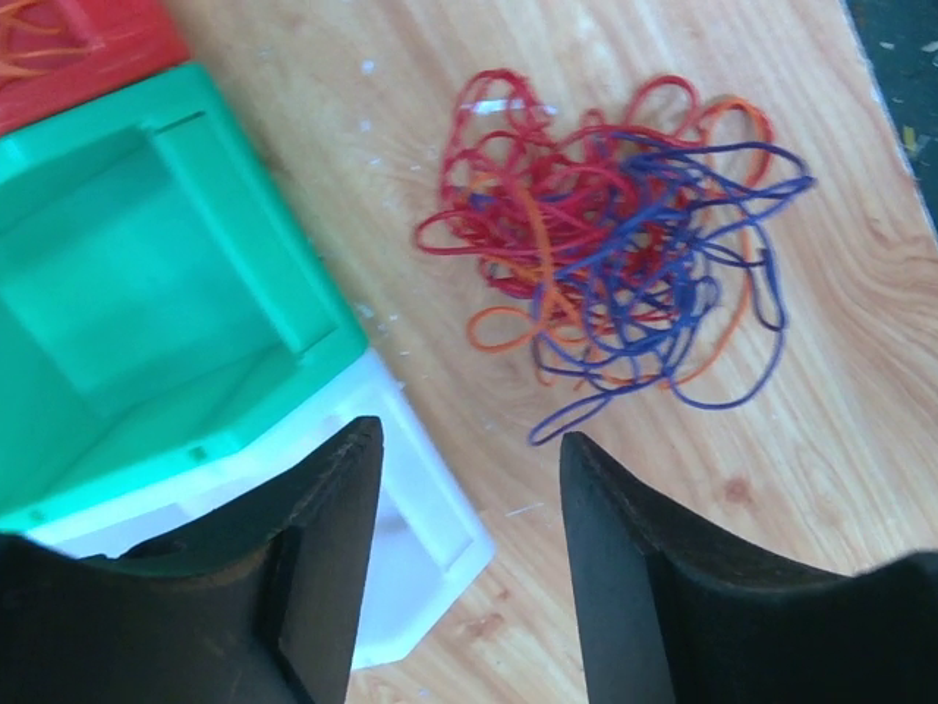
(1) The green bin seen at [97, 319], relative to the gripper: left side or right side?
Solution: left
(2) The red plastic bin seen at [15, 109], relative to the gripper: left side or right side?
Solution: left
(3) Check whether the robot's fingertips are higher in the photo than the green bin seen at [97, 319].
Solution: no
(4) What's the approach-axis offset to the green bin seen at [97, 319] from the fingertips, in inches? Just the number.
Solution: 5
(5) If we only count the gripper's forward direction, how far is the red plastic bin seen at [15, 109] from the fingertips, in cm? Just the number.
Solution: 9
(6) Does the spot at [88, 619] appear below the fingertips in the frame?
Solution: yes
